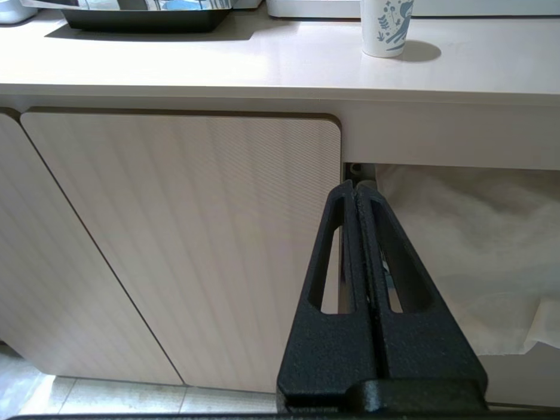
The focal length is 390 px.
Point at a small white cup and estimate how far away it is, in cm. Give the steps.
Pixel: (388, 26)
Edges: (361, 25), (409, 25)
Size in pixels = 409 - 361 = 48 px
Real size ≈ 5.5 cm
Distance from the camera = focal length * real size / size in pixels = 390 * 5.5 / 48 = 44.7 cm
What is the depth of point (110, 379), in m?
1.08
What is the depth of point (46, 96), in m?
0.47
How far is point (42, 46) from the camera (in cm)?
53.1
